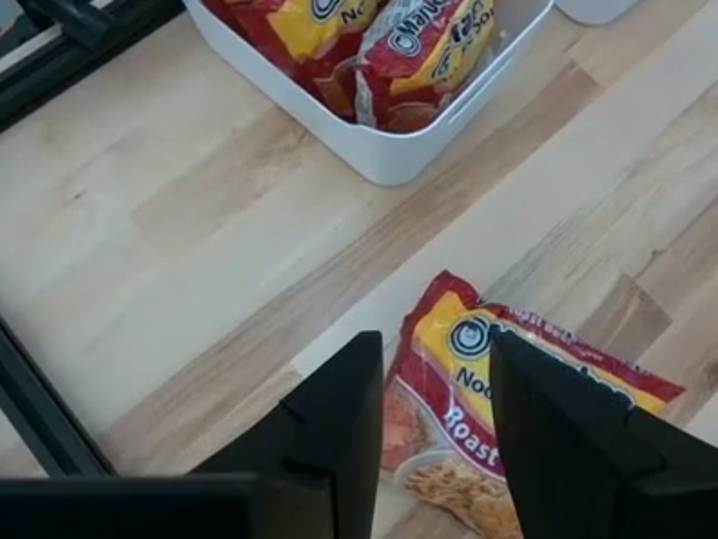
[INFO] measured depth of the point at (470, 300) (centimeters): 29.5
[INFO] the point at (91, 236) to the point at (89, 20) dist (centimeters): 12.8
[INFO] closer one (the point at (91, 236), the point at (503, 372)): point at (503, 372)
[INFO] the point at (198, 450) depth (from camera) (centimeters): 31.6
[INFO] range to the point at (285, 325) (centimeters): 33.4
